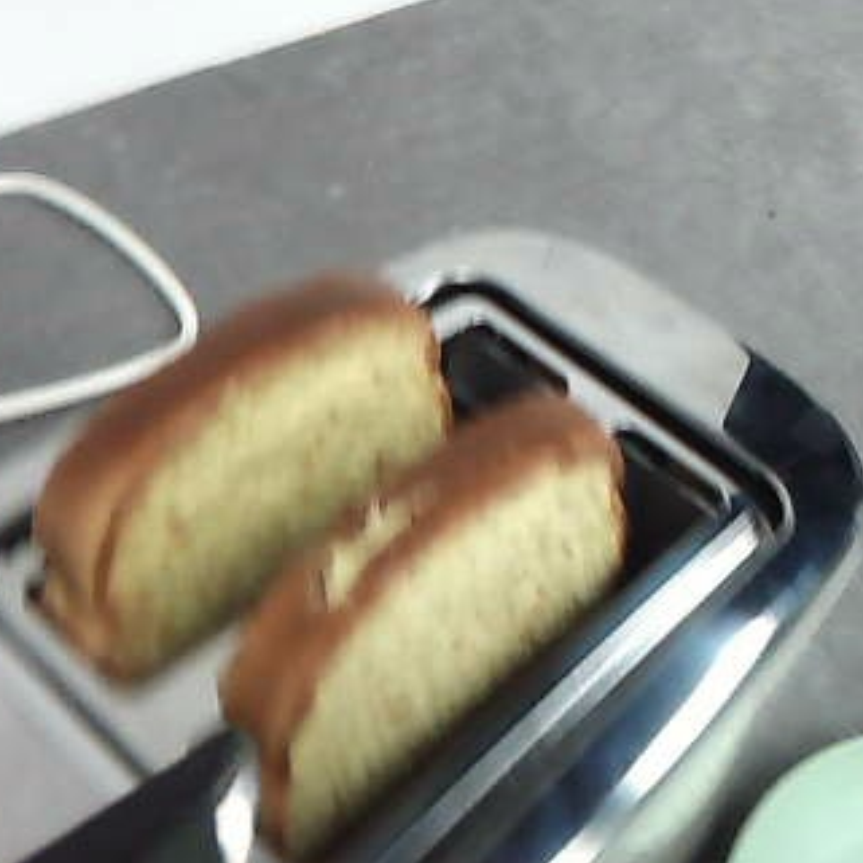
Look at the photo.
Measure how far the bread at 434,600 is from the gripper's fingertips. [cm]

Roughly 11.7 centimetres.

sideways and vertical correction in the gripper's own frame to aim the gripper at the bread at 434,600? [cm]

Left: 3.0 centimetres, down: 3.7 centimetres.

